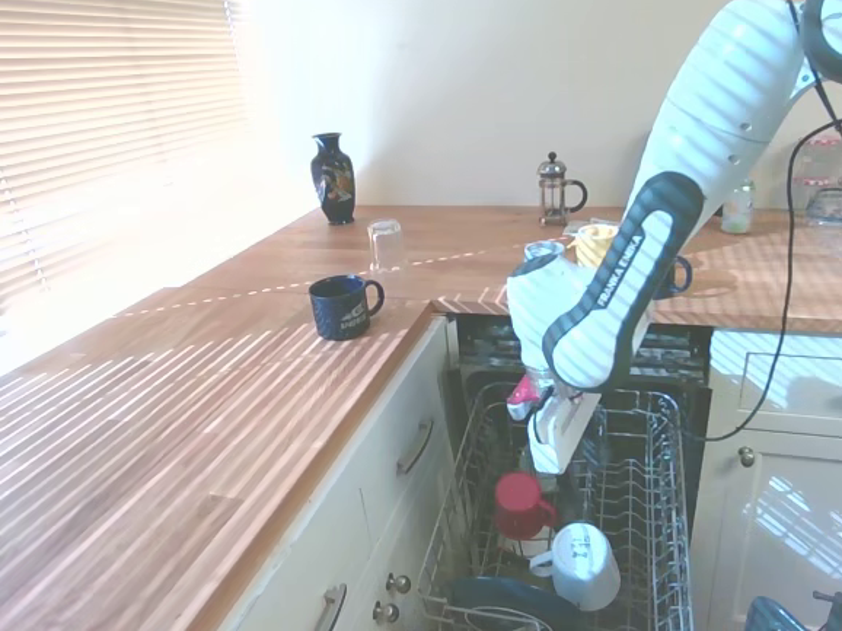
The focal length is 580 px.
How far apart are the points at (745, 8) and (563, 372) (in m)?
0.39
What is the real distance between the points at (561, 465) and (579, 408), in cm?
9.5
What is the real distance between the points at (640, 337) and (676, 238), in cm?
15.2
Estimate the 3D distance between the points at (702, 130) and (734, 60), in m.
0.06
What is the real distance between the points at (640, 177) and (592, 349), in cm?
18.2
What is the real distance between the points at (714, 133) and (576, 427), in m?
0.42
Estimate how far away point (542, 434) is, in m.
0.72
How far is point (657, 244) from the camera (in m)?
0.56
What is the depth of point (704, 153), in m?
0.55
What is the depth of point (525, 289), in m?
0.72
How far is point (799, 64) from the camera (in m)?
0.51
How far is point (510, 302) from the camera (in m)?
0.74
